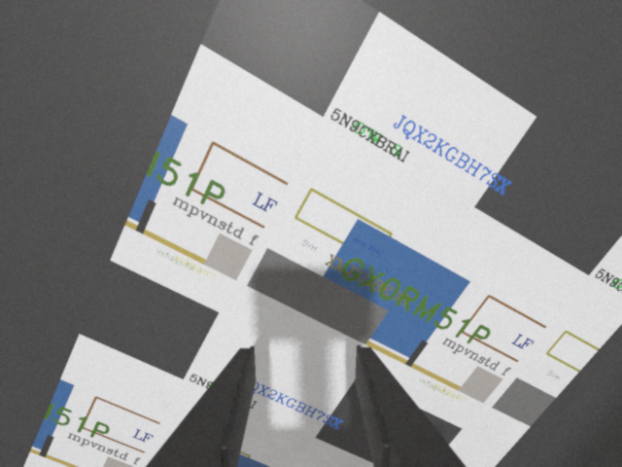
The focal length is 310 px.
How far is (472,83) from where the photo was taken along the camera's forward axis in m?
0.112

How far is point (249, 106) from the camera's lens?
0.113 meters

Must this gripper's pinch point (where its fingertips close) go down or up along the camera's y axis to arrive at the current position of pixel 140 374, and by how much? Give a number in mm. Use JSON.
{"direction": "down", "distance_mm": 21}

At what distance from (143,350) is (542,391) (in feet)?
0.616

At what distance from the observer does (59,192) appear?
120 millimetres

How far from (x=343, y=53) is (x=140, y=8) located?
7.2cm

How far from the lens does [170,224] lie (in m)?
0.124

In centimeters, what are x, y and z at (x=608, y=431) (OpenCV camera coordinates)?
(14.9, 9.9, 15.2)

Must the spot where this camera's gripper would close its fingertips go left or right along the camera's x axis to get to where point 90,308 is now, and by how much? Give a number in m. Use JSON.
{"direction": "left", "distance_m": 0.094}

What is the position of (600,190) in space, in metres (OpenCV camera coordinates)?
(0.116, -0.017, 0.122)

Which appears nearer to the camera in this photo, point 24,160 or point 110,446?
point 24,160

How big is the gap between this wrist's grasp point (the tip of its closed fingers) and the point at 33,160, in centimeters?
12.8

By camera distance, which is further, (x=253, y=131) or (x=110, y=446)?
(x=110, y=446)

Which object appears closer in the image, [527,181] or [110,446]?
[527,181]

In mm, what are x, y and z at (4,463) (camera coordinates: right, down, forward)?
(-154, 115, 153)

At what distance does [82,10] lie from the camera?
105 millimetres

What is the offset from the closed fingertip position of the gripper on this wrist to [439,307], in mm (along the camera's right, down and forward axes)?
(58, -11, 32)

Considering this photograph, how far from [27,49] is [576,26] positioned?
194 millimetres

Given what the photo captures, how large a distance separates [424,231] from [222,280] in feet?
0.286

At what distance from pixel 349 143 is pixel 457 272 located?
0.234 feet

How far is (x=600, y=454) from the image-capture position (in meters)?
0.156

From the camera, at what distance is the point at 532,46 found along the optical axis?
0.359ft

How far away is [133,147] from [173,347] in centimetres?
8.7

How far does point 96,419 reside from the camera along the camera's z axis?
147 mm

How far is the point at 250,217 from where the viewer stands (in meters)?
0.123
